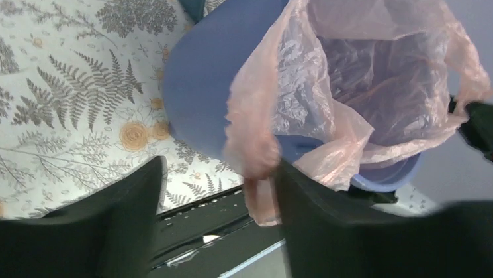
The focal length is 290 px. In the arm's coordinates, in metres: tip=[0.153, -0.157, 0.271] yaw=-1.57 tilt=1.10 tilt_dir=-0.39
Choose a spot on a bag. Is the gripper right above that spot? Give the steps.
Bag: at (340, 81)
Where the gripper would land: (219, 157)
Gap right in the picture ~ 0.230 m
Gap up in the picture ~ 0.087 m
Picture right, in the arm's axes = (cos(yaw), sin(yaw)) = (cos(-1.57), sin(-1.57)) = (0.001, -1.000)
Picture up, in the arm's axes = (-sin(yaw), cos(yaw)) = (1.000, 0.001)
Move = gap right * picture right + gap up * picture up = 0.230 * (0.001, -1.000) + 0.087 * (1.000, 0.001) = (0.087, -0.230) m
Target = tip + move = (0.153, -0.157) + (0.087, -0.230) = (0.240, -0.387) m
Length of the move = sqrt(0.087**2 + (-0.230)**2) = 0.246 m
Lined up (within 0.02 m)? 0.246 >= 0.02, so no
